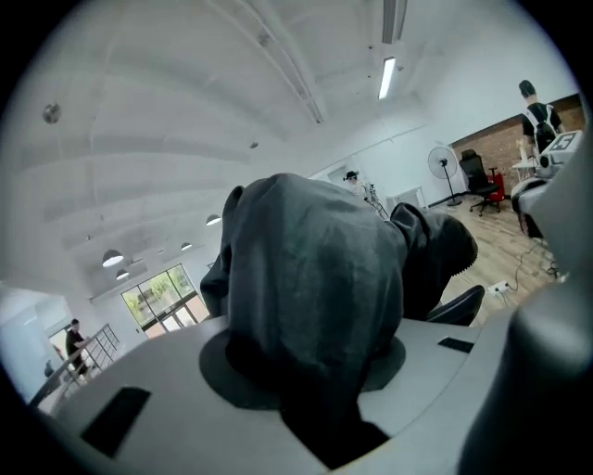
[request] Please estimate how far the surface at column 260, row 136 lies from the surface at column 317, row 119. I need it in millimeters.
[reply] Straight line: 1542 millimeters.
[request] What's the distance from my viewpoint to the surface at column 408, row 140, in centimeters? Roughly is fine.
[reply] It's 261 centimeters away.
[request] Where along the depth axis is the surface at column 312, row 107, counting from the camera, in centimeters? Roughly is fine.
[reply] Roughly 242 centimeters from the viewpoint.
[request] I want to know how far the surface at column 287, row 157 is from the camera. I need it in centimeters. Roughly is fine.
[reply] Its depth is about 397 centimeters.
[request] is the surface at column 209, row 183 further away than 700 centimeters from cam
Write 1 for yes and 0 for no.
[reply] 0
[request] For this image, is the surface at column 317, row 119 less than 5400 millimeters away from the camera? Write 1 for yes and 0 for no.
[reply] 1
